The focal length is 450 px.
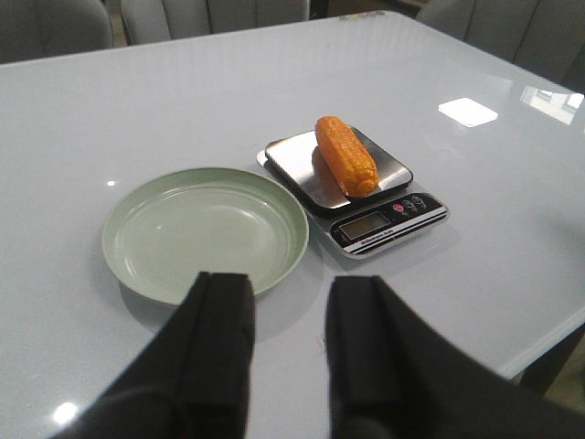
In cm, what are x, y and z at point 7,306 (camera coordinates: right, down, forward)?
(-24.7, 9.3, 39.2)

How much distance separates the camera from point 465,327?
0.408m

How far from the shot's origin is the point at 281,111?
699mm

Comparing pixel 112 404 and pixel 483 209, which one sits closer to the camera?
pixel 112 404

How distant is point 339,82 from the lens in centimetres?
79.1

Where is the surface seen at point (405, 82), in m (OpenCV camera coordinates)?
(0.202, -0.209, 0.809)

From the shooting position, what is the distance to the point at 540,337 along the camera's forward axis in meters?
0.406

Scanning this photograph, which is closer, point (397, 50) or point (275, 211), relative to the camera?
point (275, 211)

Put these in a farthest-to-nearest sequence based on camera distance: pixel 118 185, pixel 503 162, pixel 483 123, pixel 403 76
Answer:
pixel 403 76 > pixel 483 123 > pixel 503 162 > pixel 118 185

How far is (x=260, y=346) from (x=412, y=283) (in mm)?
165

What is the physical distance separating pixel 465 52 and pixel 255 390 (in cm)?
84.6

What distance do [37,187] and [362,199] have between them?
1.217 ft

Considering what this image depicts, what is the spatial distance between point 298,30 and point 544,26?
58.0cm

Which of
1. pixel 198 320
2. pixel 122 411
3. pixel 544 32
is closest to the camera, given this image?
pixel 122 411

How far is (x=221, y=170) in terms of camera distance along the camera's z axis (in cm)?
51.8

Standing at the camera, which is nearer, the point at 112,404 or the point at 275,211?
the point at 112,404

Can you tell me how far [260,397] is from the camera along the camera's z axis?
346 millimetres

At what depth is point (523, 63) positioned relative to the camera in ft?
3.666

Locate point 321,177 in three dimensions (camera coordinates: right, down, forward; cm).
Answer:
(3.2, -2.4, 50.3)

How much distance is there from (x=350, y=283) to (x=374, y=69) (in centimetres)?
79.8

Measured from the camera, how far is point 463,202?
1.804ft

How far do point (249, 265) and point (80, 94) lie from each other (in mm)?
449

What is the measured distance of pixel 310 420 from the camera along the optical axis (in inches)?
13.19
